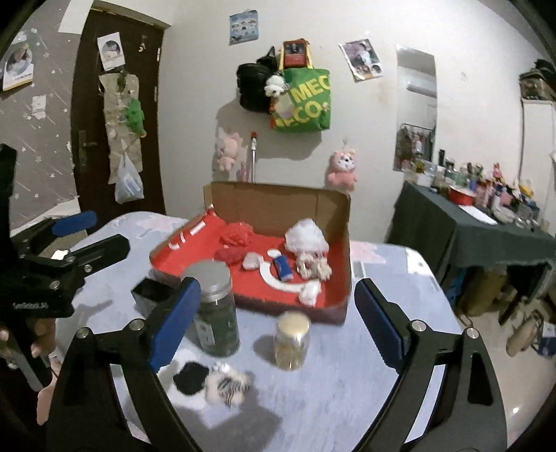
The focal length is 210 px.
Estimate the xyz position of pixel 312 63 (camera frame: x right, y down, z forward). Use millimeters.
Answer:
(228, -985, 1057)

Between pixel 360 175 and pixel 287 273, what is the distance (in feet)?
3.59

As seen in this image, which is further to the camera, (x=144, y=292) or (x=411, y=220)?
(x=411, y=220)

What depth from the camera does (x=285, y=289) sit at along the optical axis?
1.238 feet

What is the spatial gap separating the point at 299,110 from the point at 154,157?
1204mm

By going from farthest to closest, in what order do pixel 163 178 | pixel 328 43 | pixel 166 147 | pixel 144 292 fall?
pixel 163 178
pixel 166 147
pixel 328 43
pixel 144 292

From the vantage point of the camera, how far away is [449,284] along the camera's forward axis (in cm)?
74.3

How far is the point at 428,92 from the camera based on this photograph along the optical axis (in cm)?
93.0

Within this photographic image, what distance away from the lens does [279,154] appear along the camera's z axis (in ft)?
4.43

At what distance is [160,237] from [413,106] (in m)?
1.50

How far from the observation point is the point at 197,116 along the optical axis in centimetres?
135.4

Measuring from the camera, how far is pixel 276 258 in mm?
447

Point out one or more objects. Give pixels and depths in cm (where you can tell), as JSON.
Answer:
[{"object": "knotted rope toy", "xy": [312, 266]}, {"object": "black pompom", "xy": [191, 377], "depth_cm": 18.1}, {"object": "blue roll", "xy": [281, 267], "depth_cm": 41.7}, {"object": "black box", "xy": [153, 291], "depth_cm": 26.7}, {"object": "cardboard box", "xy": [278, 201], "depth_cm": 52.4}, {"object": "white fluffy puff", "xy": [306, 236], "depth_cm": 45.3}]

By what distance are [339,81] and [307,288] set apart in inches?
49.36

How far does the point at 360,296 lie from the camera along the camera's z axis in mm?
102

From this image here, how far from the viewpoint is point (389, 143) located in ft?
3.78

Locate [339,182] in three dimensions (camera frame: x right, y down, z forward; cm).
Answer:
(38.0, -23.7, 123.7)

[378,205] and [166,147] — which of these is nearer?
[378,205]
